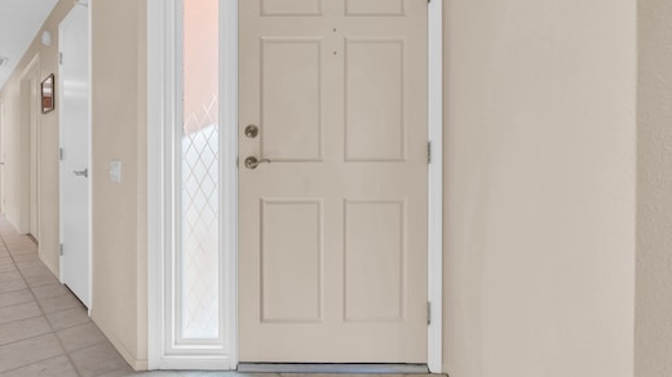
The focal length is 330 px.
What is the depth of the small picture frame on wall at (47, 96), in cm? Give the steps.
Edges: (47, 75), (47, 113)
Physical size: about 32.6 cm
Apparent size = 113 - 75 = 38 px
Distance from the camera = focal length * physical size / apparent size = 330 * 32.6 / 38 = 283.1 cm
